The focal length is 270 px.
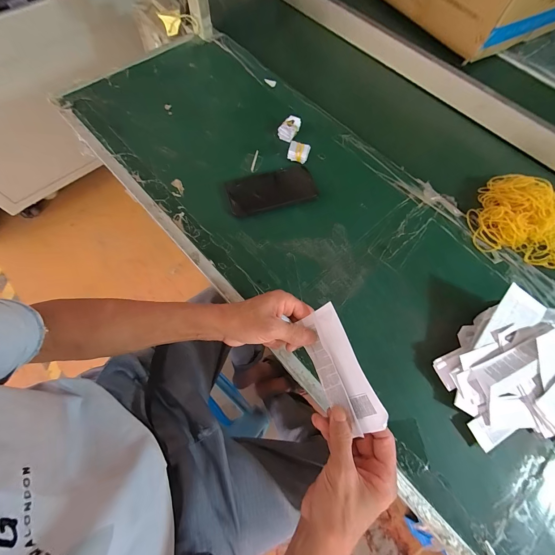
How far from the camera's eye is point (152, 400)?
0.430 m

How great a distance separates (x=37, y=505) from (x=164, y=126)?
1.883ft

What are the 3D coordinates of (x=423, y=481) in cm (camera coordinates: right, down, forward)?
(18.2, 25.5, 34.0)

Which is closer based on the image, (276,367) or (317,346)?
(317,346)

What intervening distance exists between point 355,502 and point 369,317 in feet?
0.759

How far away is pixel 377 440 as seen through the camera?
29.6 cm

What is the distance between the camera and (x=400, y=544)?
2.912ft

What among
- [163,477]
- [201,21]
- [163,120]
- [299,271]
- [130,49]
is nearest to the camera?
[163,477]

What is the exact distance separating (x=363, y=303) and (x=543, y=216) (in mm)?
336

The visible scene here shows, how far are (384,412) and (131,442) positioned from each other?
29.6 centimetres

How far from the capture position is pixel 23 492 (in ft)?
0.706

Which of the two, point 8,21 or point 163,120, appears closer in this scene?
point 163,120

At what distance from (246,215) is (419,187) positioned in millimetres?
327

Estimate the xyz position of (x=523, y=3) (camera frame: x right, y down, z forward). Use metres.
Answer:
(0.517, -0.574, 0.572)

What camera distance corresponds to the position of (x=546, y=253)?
46.5 cm

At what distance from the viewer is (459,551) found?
0.312m

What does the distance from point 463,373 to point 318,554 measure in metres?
0.272

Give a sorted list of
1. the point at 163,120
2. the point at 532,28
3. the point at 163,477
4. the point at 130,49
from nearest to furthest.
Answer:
1. the point at 163,477
2. the point at 163,120
3. the point at 532,28
4. the point at 130,49

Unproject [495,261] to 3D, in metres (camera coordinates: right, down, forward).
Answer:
(0.369, -0.027, 0.461)

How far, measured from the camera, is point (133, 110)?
54.8 centimetres

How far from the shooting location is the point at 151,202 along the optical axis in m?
0.473

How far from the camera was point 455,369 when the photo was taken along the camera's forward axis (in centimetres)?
36.8

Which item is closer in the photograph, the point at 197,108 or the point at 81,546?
the point at 81,546
